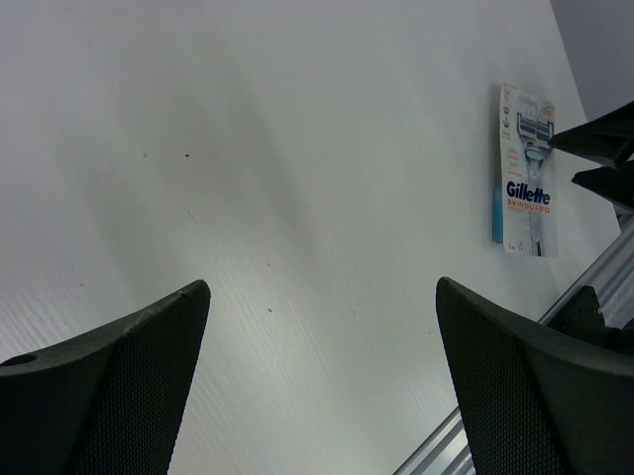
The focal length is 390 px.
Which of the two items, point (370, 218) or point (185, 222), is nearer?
point (185, 222)

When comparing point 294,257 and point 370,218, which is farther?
point 370,218

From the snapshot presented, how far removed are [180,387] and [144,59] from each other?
252 mm

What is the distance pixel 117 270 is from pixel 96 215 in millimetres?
40

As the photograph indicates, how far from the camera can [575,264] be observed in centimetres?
53.7

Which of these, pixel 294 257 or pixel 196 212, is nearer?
pixel 196 212

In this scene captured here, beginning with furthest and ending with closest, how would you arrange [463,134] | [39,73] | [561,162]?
1. [561,162]
2. [463,134]
3. [39,73]

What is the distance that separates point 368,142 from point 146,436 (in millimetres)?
322

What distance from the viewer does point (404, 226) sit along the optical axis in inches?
15.34

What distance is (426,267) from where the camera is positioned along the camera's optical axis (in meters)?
0.40

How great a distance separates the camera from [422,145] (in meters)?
0.41

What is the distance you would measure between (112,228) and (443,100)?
13.85 inches

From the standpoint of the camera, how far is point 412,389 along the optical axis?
38.5 cm

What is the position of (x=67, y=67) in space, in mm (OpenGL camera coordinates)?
(-170, 115, -256)

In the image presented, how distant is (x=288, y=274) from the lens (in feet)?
1.07

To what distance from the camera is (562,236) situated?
52.4 centimetres

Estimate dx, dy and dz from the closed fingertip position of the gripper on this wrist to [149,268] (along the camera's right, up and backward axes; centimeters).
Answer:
(-12.2, -0.2, -12.5)

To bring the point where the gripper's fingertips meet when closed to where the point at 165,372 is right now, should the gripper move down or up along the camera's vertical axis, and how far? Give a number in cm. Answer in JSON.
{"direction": "down", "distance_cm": 1.9}

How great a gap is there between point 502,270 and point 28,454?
476mm

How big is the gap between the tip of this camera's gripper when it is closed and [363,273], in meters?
0.22

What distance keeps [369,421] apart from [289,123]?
28.0cm

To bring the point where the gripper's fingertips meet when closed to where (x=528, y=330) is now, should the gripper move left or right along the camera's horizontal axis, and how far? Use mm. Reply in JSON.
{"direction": "right", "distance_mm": 51}

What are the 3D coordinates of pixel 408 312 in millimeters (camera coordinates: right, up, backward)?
(86, -73, -387)

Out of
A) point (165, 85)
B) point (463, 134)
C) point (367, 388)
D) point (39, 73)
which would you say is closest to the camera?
point (39, 73)

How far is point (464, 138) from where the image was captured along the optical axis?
438 mm

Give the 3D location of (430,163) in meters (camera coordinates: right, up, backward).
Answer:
(0.114, 0.080, -0.411)

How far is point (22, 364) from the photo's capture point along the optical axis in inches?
2.81
